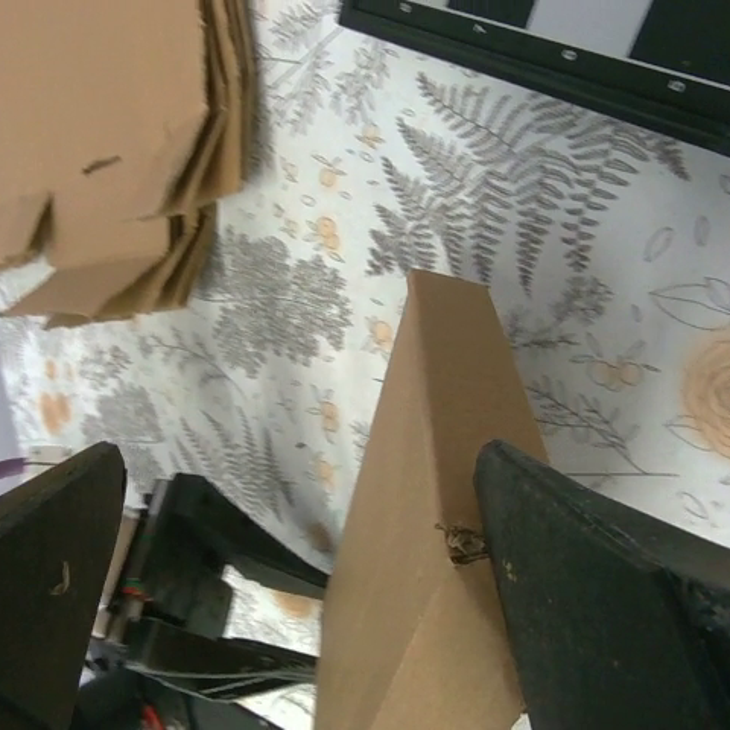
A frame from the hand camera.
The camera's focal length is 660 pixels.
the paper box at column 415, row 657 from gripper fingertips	5.2cm
